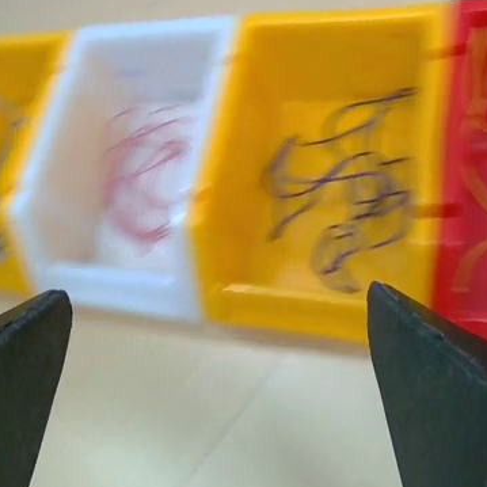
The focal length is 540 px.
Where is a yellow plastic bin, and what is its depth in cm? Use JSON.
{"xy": [334, 95], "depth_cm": 35.9}
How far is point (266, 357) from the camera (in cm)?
31.8
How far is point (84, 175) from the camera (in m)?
0.366
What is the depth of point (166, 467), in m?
0.312
